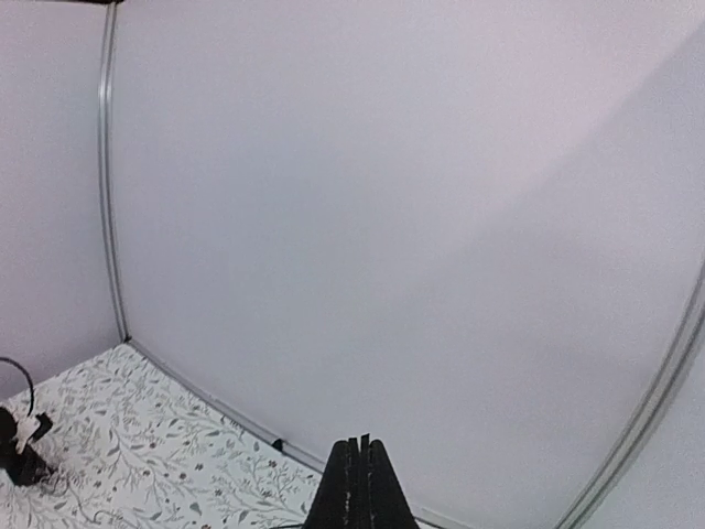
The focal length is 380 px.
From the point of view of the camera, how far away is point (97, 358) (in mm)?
847

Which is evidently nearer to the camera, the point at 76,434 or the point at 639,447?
the point at 639,447

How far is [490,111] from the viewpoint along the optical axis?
38.8 cm

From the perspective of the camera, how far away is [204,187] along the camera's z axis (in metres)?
0.651

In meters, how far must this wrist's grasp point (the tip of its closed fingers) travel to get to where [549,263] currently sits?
0.385

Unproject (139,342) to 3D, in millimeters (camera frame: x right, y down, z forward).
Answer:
(-630, 235, 962)

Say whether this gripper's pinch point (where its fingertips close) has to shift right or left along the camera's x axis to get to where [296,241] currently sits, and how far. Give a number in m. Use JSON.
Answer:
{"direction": "left", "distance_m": 0.090}

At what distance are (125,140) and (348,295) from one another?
68.0 centimetres

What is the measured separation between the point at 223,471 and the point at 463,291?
55.9 centimetres

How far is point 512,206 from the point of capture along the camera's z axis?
0.406m

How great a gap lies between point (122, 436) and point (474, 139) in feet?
2.778

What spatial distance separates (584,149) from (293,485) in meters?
0.710

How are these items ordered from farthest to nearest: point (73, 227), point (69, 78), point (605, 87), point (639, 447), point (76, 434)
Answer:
point (73, 227), point (69, 78), point (76, 434), point (639, 447), point (605, 87)

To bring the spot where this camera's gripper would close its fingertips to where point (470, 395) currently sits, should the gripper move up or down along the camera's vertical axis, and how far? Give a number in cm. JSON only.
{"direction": "down", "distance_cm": 13.6}

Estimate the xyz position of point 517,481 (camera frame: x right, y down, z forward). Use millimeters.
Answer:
(259, 347, 488)

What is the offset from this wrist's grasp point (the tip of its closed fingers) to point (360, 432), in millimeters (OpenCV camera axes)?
(10, 248, 523)

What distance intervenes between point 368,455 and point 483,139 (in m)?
0.399

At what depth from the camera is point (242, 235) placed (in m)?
0.628

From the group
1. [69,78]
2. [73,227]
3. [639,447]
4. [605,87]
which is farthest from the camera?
[73,227]

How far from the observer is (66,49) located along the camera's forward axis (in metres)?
0.608

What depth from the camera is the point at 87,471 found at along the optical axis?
52.7cm

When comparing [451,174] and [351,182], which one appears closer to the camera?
[451,174]

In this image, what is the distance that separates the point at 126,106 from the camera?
2.405 feet

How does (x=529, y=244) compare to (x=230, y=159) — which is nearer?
(x=529, y=244)

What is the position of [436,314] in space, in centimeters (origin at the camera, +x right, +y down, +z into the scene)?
(11.0, 7.0, 49.0)

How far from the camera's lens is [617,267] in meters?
0.358

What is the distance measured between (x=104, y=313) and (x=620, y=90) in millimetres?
1238
